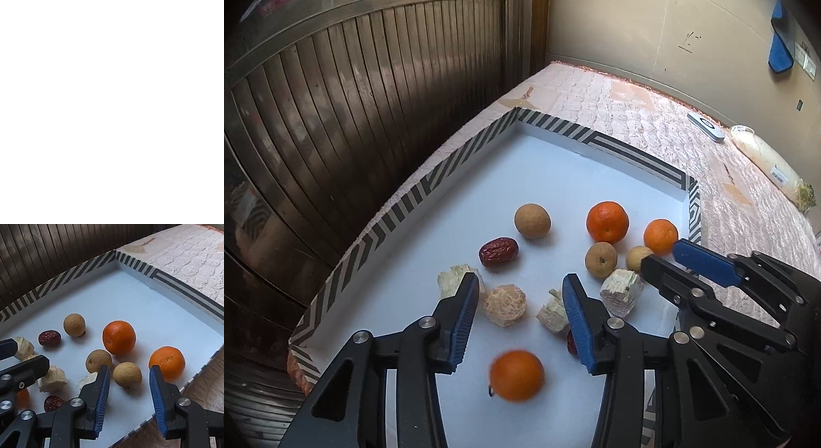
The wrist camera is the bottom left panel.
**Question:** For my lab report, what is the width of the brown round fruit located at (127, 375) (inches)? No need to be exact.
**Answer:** ~1 inch

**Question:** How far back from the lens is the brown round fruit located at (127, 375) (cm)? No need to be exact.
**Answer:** ~13 centimetres

